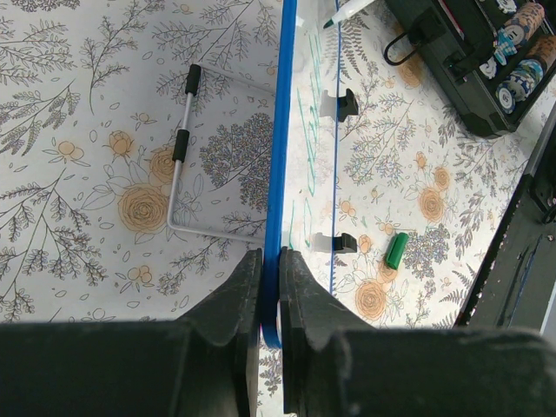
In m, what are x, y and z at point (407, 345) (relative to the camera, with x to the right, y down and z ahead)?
(0.012, 0.012, 0.033)

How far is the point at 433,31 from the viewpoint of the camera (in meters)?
0.44

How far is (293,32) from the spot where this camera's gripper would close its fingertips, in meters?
0.10

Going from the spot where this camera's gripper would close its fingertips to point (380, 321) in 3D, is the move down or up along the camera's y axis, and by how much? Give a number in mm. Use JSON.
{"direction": "down", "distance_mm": 96}

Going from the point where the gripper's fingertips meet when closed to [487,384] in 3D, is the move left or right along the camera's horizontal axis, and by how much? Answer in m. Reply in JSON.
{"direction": "right", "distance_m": 0.019}

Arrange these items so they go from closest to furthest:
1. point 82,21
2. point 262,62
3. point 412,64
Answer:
1. point 82,21
2. point 262,62
3. point 412,64

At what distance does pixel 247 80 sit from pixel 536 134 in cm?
49.2

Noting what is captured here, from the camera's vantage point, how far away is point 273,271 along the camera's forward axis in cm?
12.8

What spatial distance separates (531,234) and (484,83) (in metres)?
0.23

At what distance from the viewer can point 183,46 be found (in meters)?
0.34

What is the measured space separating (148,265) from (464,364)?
0.29 metres

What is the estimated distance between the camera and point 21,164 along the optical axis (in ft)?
0.87

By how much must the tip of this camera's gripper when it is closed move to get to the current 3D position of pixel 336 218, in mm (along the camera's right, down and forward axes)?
(61, -10, 231)

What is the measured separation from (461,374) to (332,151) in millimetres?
367

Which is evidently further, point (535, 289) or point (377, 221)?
point (535, 289)

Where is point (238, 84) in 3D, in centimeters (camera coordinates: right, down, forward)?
(-3.7, -11.8, 35.6)

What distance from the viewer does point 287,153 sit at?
15.2 cm

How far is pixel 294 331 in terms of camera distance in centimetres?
7.2

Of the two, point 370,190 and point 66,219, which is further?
point 370,190

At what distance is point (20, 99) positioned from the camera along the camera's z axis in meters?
0.27

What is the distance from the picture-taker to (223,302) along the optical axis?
0.09 metres

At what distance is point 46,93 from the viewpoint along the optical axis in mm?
280

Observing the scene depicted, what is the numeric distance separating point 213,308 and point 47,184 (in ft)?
0.80

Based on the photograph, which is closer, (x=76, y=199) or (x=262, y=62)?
(x=76, y=199)

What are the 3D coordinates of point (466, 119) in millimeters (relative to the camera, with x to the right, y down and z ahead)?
(250, -118, 490)

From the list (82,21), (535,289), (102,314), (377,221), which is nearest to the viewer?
(102,314)
